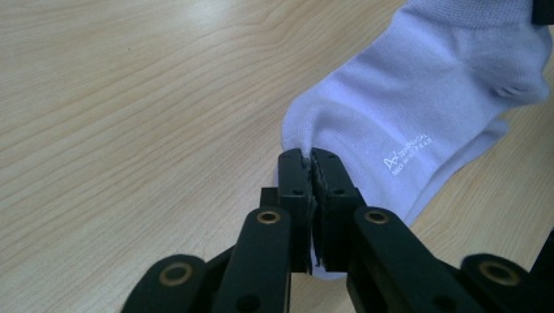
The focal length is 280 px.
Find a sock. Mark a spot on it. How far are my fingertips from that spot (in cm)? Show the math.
Where the fingertips would meet: pixel (301, 175), depth ≈ 11.4 cm
Sock: pixel (400, 107), depth ≈ 16.5 cm
Forward = object depth - fingertip depth = 16.5 - 11.4 = 5.1 cm
Right of the fingertips ≈ 6.2 cm
Down from the fingertips ≈ -3.6 cm
Distance = sqrt(forward^2 + right^2 + down^2) = sqrt(5.1^2 + 6.2^2 + (-3.6)^2) = 8.8 cm
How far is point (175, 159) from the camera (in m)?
0.169
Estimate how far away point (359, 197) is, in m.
0.078
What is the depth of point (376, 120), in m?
0.166
